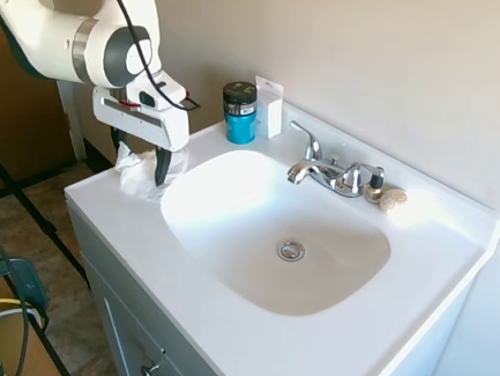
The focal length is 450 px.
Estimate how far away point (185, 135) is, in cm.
76.3
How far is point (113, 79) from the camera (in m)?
0.618
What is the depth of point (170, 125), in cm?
72.7
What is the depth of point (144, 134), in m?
0.778
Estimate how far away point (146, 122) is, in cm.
76.2
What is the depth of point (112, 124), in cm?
81.6
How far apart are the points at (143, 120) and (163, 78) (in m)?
0.081
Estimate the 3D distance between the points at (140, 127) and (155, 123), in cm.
3.9
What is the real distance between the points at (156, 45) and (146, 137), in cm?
16.0
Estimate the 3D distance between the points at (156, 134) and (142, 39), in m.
0.178
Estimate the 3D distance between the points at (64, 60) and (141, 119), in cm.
18.1
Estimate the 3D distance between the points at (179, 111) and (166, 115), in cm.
2.7
